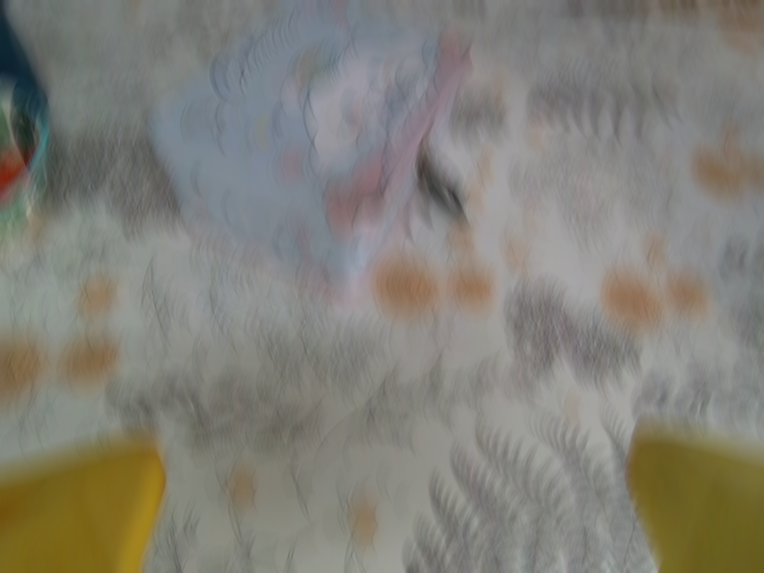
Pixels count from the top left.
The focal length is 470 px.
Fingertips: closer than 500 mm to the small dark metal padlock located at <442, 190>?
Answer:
yep
